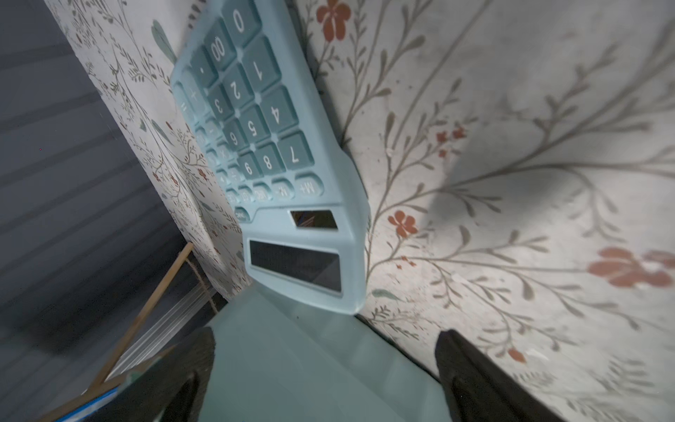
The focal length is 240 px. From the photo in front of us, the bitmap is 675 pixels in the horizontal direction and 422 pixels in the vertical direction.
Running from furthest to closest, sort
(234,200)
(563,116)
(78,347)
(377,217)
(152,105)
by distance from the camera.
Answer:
(78,347), (152,105), (234,200), (377,217), (563,116)

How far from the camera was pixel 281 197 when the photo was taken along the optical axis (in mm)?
135

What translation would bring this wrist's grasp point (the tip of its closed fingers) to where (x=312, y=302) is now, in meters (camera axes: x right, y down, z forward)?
(-0.009, 0.001, 0.043)

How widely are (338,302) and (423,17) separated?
11.5cm

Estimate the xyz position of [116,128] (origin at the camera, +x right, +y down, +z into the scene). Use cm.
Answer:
(-32.2, -11.2, 36.1)

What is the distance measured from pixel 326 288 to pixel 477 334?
0.096 metres

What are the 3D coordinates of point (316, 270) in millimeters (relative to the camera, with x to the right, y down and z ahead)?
(-6, 34, 135)

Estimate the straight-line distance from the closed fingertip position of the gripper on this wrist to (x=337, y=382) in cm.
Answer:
11.8

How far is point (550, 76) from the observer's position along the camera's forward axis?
64 millimetres

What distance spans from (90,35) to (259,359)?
323 mm

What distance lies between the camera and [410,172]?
4.21 inches

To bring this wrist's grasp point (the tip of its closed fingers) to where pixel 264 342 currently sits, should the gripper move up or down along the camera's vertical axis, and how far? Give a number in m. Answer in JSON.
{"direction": "down", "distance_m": 0.052}

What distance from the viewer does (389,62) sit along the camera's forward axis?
87mm

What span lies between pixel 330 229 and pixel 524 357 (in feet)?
0.412

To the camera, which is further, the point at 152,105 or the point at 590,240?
the point at 152,105

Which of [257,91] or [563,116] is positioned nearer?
[563,116]

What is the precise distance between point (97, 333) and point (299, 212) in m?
0.688

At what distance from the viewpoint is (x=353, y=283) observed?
0.117 meters

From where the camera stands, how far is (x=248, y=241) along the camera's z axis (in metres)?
0.192

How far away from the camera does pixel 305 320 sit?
21.1cm

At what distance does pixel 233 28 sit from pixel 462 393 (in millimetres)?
153

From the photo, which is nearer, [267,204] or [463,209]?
[463,209]

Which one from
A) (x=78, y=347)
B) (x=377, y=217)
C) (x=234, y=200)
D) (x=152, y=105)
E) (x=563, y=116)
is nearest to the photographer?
(x=563, y=116)

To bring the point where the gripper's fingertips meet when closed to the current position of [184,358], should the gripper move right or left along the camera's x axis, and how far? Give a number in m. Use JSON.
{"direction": "left", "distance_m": 0.047}

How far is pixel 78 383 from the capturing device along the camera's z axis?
0.553 m

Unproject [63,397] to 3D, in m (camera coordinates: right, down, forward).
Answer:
(-0.603, 0.409, 0.541)

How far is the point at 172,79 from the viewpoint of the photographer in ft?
0.501
